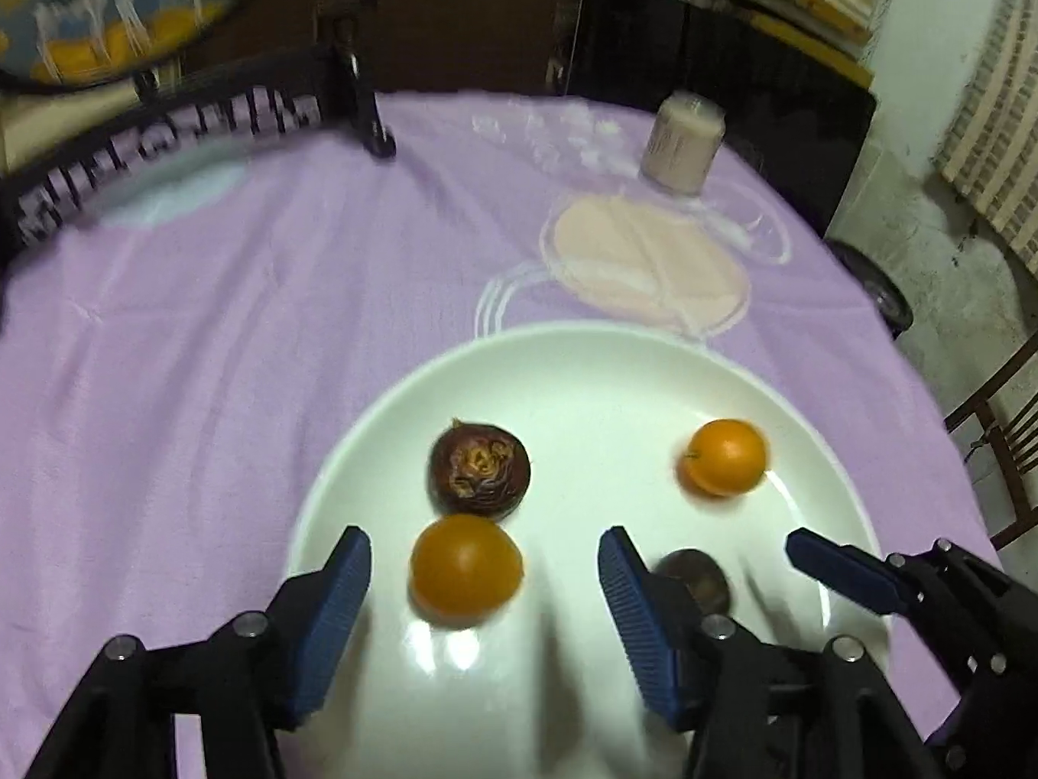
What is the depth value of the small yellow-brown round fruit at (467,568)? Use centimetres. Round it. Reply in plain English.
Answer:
The distance from the camera to the small yellow-brown round fruit at (467,568) comes out to 14 centimeters.
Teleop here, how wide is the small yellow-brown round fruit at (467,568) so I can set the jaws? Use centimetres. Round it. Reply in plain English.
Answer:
The small yellow-brown round fruit at (467,568) is approximately 4 centimeters in width.
